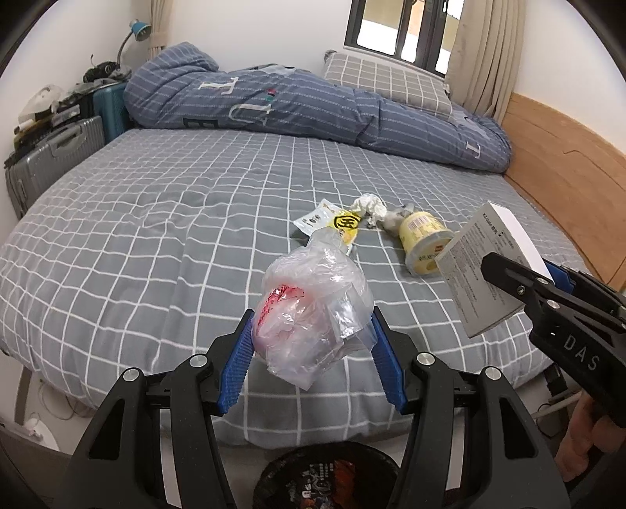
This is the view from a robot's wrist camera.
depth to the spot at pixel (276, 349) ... 4 in
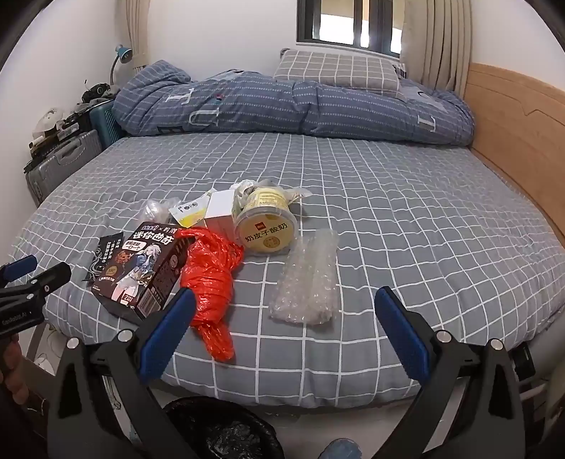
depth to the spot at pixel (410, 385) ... 7 in
